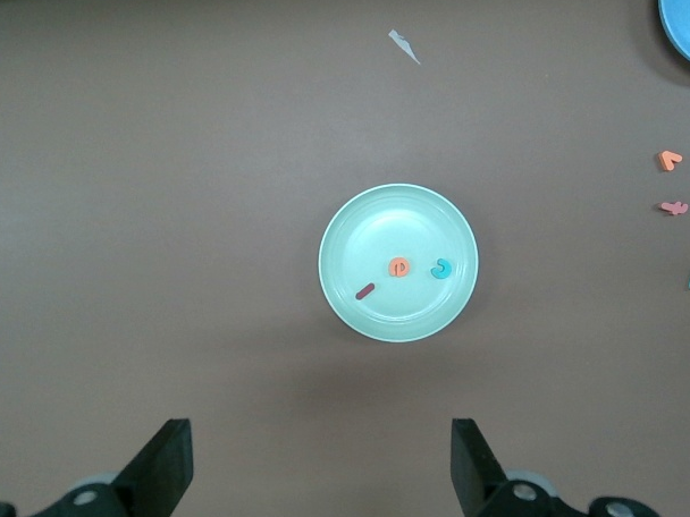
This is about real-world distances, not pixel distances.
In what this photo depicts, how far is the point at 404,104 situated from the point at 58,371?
0.58 m

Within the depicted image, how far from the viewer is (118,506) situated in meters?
0.10

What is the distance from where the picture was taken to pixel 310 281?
0.57 m

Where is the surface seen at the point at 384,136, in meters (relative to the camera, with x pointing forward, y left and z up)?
(0.557, -0.050, 0.154)

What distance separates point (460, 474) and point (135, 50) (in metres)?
0.61

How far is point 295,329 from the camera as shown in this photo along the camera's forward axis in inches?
22.75

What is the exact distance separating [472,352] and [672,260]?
0.28 meters

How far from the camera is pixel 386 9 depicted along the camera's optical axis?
546mm

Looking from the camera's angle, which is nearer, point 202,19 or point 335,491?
point 202,19

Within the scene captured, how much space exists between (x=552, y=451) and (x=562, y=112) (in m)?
0.45

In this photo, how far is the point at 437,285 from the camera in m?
0.56

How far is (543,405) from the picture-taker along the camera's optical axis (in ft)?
1.89

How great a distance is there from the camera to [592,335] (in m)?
0.57

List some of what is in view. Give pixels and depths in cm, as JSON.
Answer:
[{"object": "green plate", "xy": [381, 240], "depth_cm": 55.9}]

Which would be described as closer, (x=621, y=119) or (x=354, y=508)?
(x=621, y=119)

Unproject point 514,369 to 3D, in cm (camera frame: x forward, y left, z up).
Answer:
(57.4, -22.4, -14.6)

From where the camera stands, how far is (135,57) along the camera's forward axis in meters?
0.56
